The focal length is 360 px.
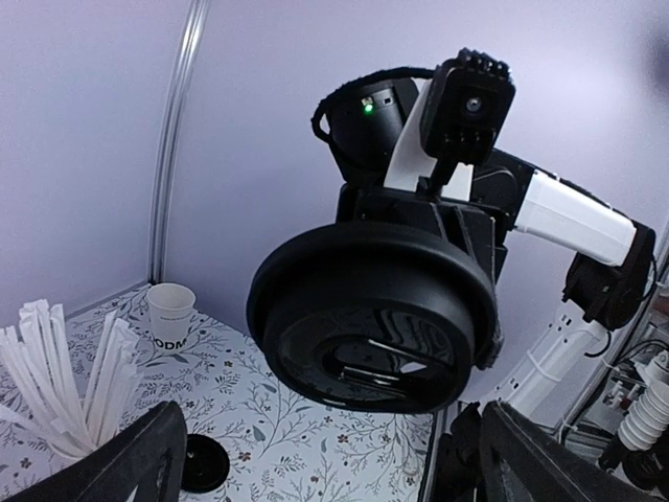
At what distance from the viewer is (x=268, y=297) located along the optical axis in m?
0.11

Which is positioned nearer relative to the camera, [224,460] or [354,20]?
[224,460]

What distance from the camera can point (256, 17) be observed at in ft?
2.02

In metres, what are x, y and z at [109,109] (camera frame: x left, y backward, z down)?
(0.423, -0.554, -0.260)

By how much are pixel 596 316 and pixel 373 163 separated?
12.39 inches

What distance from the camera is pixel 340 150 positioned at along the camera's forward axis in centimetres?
24.7

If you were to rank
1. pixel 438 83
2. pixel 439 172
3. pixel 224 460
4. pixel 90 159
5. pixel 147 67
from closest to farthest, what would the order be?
pixel 438 83, pixel 439 172, pixel 224 460, pixel 90 159, pixel 147 67

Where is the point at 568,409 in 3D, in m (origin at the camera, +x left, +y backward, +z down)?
(-0.493, -0.577, 0.340)

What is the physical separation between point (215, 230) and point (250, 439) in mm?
451

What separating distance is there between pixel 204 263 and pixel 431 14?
2.289 feet

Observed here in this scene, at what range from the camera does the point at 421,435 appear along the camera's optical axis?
1.825 ft

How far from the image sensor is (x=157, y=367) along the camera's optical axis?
0.55 metres

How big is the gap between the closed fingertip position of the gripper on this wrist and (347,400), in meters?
0.03

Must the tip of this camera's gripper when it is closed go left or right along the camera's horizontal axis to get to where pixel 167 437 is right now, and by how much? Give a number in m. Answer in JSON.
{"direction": "left", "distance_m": 0.045}

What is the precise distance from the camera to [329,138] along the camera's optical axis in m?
0.25

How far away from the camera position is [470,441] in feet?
1.33

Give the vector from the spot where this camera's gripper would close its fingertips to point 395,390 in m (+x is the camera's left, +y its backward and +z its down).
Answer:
(-0.022, -0.023, -0.001)

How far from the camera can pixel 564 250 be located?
53.8cm

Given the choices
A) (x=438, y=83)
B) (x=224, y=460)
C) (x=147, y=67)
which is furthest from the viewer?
(x=147, y=67)

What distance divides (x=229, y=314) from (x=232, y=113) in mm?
446

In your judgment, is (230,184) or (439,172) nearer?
(439,172)

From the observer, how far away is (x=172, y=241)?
807mm

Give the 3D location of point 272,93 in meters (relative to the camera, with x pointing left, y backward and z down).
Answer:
(0.115, -0.644, -0.296)

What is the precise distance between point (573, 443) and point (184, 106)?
113.5 centimetres

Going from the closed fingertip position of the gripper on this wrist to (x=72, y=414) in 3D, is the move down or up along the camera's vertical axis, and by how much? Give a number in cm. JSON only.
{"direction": "down", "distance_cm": 13.1}

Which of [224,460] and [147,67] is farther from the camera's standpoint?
[147,67]

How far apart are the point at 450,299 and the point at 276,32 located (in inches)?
27.07
